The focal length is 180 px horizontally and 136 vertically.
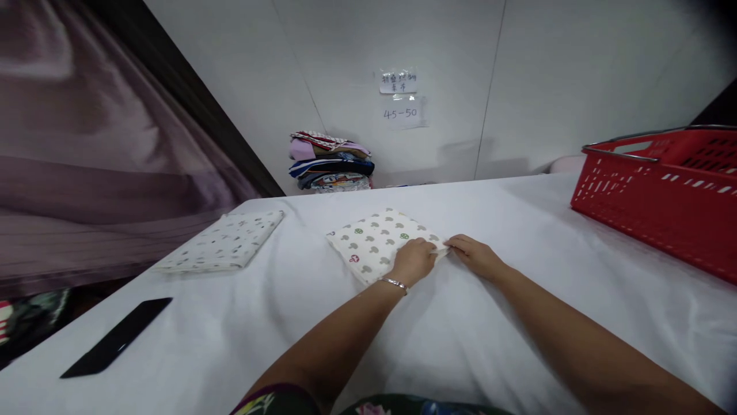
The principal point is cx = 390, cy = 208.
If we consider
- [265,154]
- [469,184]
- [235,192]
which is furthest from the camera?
[235,192]

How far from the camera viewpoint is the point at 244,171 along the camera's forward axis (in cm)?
141.2

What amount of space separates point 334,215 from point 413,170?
0.932m

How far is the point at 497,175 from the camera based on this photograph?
1.421 metres

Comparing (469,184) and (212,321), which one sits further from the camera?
(469,184)

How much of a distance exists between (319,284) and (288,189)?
1140mm

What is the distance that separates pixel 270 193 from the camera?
1.718 m

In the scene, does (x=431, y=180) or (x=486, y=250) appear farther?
(x=431, y=180)

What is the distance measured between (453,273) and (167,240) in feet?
5.471

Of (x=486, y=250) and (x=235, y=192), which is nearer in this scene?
(x=486, y=250)

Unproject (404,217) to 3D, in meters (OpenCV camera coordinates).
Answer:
(0.042, 0.038, 0.546)

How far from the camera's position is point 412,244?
1.289 feet

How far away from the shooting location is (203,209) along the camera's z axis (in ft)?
4.072

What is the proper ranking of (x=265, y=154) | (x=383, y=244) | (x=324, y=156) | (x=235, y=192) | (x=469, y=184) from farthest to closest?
(x=235, y=192)
(x=265, y=154)
(x=324, y=156)
(x=469, y=184)
(x=383, y=244)

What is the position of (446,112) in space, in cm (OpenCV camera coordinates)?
(34.0, -76.6, 108.2)

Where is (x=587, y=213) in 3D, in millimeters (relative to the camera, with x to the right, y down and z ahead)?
(568, 20, 515)

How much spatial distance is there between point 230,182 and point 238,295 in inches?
52.95

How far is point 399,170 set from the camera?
137.5cm

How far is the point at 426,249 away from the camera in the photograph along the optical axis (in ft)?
1.180

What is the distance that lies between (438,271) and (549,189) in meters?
0.660

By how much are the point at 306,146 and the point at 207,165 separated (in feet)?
2.733

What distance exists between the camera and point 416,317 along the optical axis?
13.39 inches

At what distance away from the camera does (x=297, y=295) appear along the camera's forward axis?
16.09 inches
